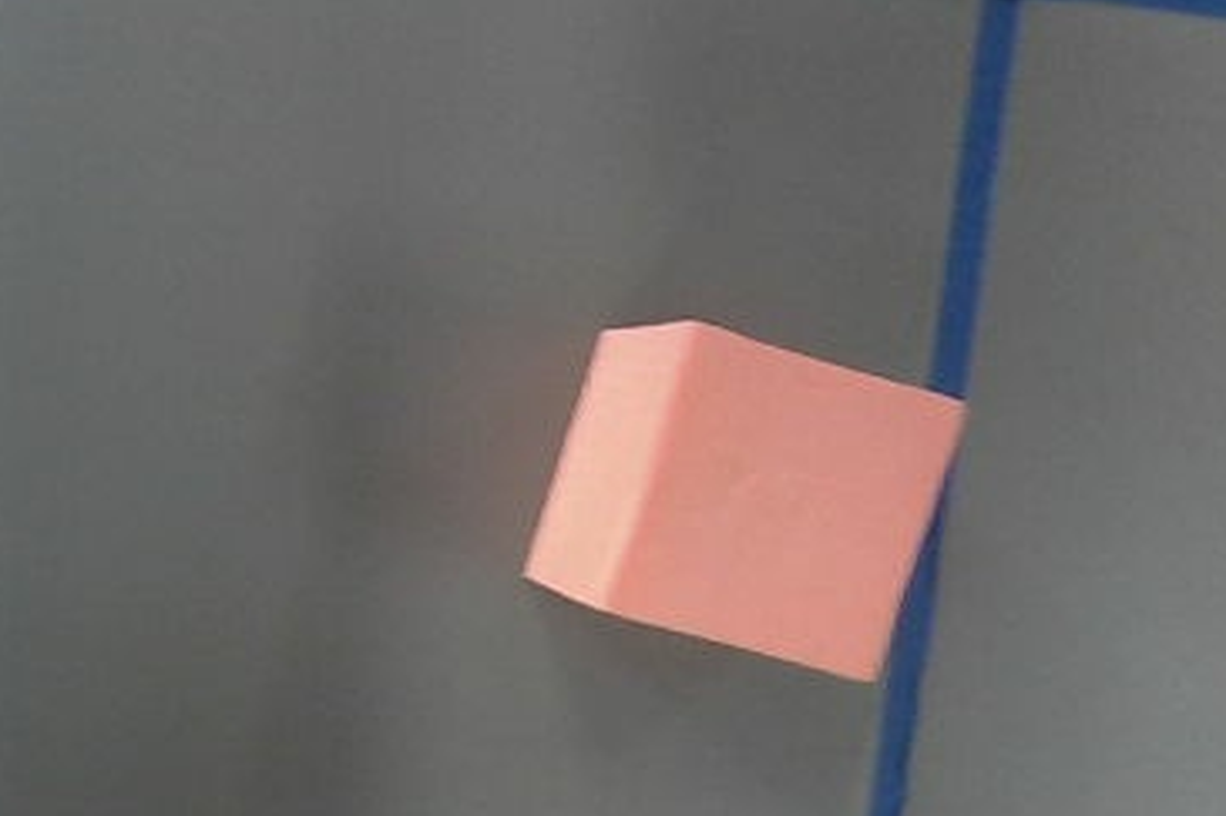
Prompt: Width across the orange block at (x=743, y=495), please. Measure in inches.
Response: The real-world width of the orange block at (x=743, y=495) is close to 3.2 in.

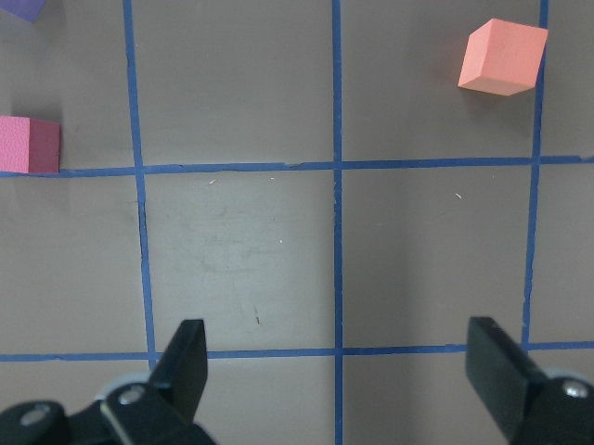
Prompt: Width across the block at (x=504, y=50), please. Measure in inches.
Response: The real-world width of the block at (x=504, y=50) is close to 3.2 in.

